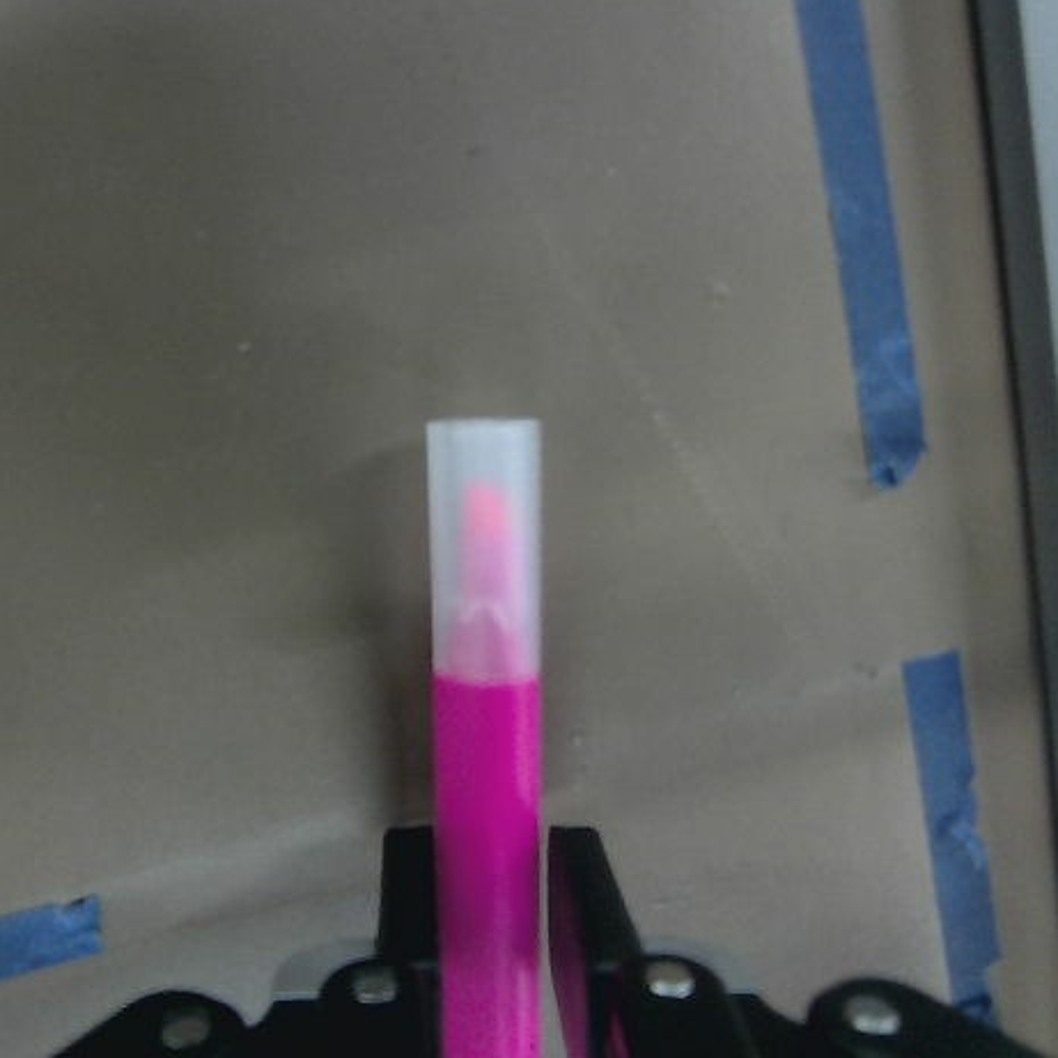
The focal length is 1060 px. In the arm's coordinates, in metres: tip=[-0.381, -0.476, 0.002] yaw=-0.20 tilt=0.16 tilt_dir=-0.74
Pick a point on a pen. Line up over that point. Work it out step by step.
Pen: at (485, 763)
Where the gripper would land: (490, 891)
Error right in the picture ≈ -0.002 m
Error up in the picture ≈ 0.024 m
Picture right, in the arm's axes = (cos(yaw), sin(yaw)) = (cos(-0.20), sin(-0.20)) = (0.980, -0.199)
Picture up, in the arm's axes = (-sin(yaw), cos(yaw)) = (0.199, 0.980)
Move = error right × picture right + error up × picture up = -0.002 × (0.980, -0.199) + 0.024 × (0.199, 0.980) = (0.003, 0.024) m
New position = tip + move = (-0.381, -0.476) + (0.003, 0.024) = (-0.378, -0.452) m
Length of the move = √(0.003² + 0.024²) = 0.024 m
Lined up before moving (within 0.02 m)? 0.024 ≥ 0.02, so no
